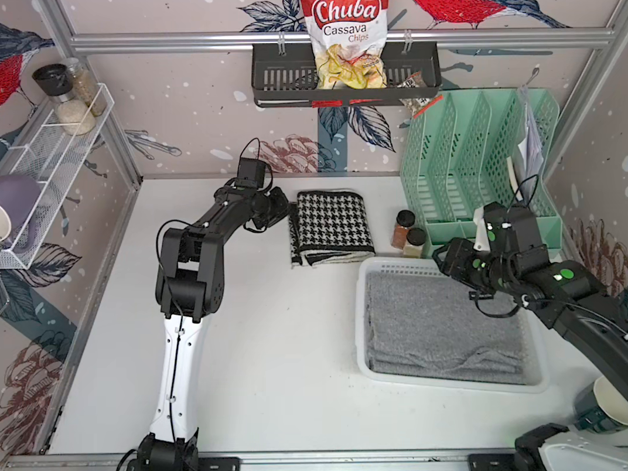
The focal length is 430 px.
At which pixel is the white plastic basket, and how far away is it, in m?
(364, 355), 0.805 m
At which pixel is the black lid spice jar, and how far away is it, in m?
(75, 117), 0.845 m
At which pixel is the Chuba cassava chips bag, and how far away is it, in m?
(348, 48), 0.866 m
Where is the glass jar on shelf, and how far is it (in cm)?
(84, 82), 86.2 cm
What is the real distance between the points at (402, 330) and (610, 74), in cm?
77.1
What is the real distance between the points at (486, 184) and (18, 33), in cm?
115.4
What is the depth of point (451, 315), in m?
0.876
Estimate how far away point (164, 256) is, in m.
0.666
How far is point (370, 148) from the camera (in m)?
1.238
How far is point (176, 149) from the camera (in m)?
1.226
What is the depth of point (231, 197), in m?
0.838
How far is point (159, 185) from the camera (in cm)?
124.4
